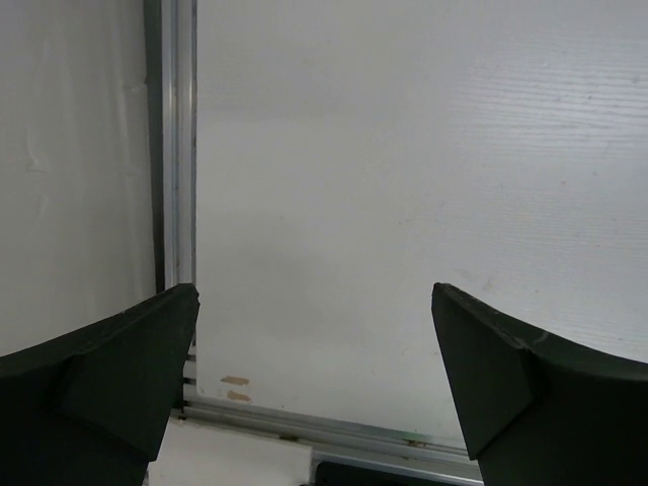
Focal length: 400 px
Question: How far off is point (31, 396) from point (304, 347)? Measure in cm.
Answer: ~33.7 cm

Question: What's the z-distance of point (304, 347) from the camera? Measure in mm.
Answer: Estimated at 396 mm.

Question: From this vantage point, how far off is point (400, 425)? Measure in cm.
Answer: 39.4 cm or so.

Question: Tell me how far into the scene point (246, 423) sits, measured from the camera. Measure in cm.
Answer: The depth is 42.8 cm.

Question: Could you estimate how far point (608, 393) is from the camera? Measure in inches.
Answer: Maybe 2.2 in.

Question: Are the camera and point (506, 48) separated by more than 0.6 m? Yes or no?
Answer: no

